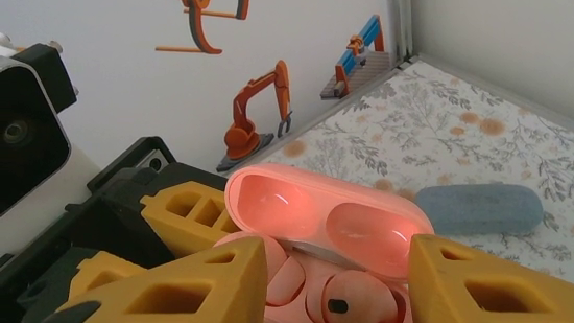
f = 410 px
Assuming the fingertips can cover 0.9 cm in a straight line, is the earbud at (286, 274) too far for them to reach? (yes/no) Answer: Yes.
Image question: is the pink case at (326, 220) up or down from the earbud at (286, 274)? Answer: up
